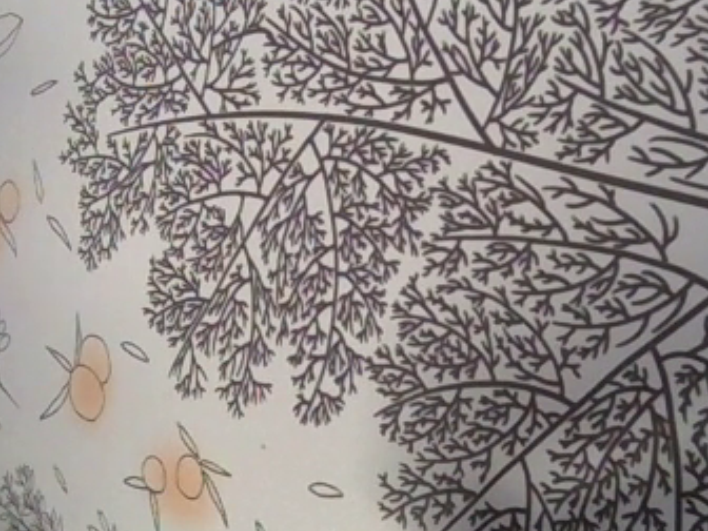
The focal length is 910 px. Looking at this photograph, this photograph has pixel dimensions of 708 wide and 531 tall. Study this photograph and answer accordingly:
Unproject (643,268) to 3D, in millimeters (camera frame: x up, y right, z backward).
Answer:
(0, 29, -88)

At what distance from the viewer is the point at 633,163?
0.09m

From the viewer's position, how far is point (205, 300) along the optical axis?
13.4 centimetres

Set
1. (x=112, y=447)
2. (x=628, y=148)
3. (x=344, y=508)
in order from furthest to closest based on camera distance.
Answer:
(x=112, y=447) → (x=344, y=508) → (x=628, y=148)

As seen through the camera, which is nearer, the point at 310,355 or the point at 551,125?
the point at 551,125

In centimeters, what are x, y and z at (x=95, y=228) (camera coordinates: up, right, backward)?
(0.6, -4.3, -15.4)

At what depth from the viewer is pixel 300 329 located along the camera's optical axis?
121mm

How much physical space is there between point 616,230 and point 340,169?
3.9 centimetres

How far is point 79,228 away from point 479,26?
0.09 m

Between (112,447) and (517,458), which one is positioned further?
(112,447)

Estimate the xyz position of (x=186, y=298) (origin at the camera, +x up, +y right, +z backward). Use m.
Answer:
(-0.005, -0.025, -0.137)

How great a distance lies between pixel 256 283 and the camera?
12.7cm

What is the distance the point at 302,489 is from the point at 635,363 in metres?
0.05

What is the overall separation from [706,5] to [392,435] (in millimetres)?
59

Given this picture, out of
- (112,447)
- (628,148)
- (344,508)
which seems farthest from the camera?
(112,447)

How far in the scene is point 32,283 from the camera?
6.61 inches

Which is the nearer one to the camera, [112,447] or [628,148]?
[628,148]

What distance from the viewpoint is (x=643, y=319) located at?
0.09 meters

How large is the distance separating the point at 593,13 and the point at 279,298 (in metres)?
0.06

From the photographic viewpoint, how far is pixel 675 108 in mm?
87

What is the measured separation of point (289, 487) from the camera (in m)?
0.12

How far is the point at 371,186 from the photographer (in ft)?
0.37

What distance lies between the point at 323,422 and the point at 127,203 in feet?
0.18
